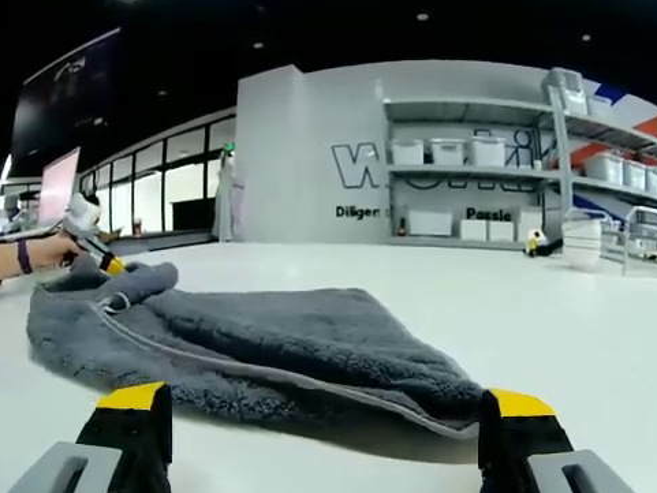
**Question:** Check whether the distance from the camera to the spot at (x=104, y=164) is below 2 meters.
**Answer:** No.

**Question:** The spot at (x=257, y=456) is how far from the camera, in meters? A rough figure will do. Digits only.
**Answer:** 0.1

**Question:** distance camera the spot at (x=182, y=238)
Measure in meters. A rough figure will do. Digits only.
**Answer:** 2.5

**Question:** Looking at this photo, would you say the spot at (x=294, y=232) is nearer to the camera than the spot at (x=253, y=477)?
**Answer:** No.

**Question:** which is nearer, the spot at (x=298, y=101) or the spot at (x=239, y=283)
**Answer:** spot at (x=239, y=283)

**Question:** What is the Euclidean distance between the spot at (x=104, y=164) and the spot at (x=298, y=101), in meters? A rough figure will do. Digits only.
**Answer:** 5.0

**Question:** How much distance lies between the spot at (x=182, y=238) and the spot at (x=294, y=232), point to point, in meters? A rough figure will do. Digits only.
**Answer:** 1.1

